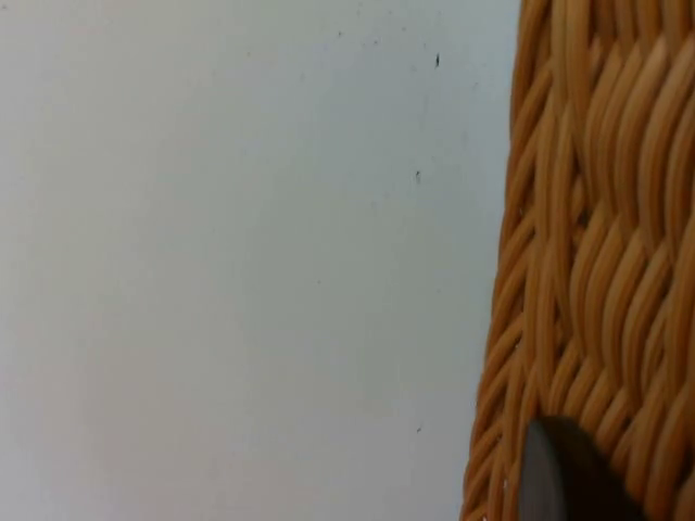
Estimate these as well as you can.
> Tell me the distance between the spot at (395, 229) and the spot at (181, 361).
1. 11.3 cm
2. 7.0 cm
1
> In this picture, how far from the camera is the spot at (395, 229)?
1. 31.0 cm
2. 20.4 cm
1
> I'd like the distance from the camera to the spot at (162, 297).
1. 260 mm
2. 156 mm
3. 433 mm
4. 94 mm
1
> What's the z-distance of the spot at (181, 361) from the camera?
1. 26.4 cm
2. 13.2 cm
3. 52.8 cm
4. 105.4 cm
1
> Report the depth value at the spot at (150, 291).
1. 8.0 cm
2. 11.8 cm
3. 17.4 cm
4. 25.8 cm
4
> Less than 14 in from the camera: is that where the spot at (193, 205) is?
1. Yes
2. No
1
